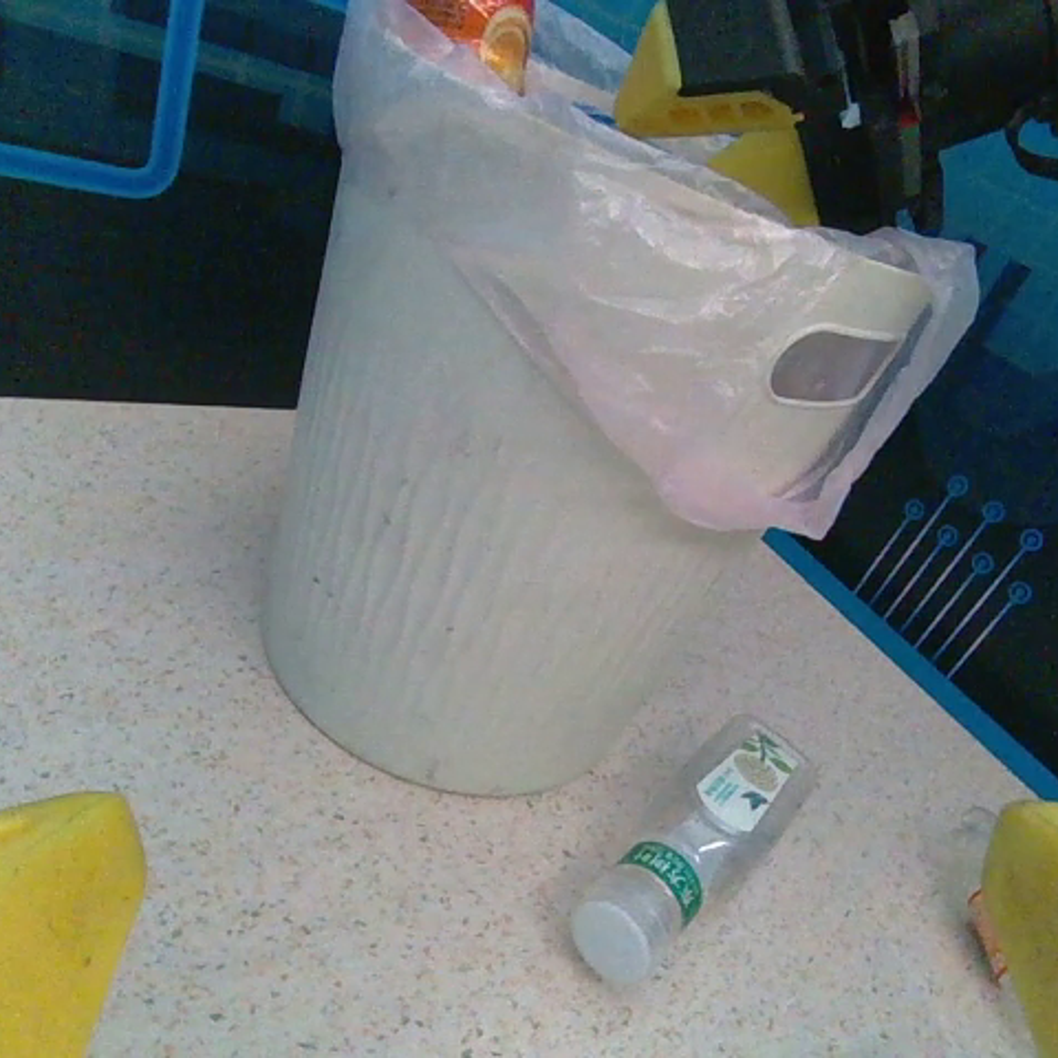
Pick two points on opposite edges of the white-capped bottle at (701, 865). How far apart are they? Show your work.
Actual span ≈ 5.0 cm
Edges: (646, 820), (733, 891)
Span in the image = √((733 - 646)² + (891 - 820)²) = 112 px
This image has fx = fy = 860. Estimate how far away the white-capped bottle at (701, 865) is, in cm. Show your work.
Distance = focal length · actual span / span in the image = 860 · 5.0 / 112 = 38.4 cm
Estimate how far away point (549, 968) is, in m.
0.36
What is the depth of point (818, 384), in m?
0.30
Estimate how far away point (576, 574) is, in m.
0.34
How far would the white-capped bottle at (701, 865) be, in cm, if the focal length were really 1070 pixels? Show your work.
Distance = focal length · actual span / span in the image = 1070 · 5.0 / 112 = 47.8 cm
